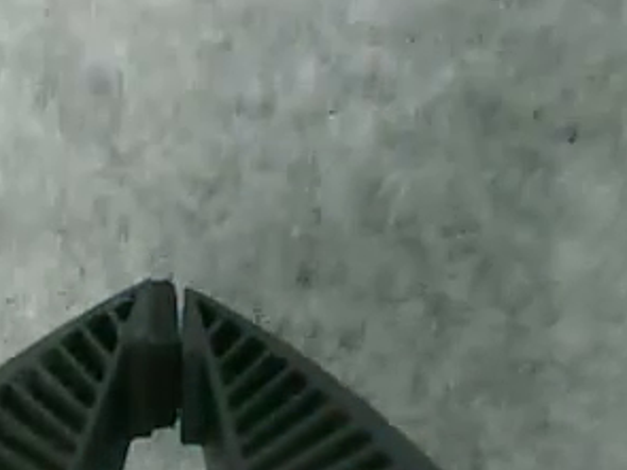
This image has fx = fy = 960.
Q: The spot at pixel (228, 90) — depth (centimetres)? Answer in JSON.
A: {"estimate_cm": 17.4}
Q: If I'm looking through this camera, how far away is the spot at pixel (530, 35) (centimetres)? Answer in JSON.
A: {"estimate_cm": 18.2}
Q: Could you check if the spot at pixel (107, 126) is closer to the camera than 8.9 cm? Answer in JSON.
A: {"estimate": false}
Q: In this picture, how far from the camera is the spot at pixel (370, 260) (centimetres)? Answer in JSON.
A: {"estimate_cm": 17.1}
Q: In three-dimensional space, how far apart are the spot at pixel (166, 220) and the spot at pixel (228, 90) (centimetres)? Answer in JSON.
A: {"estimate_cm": 2.7}
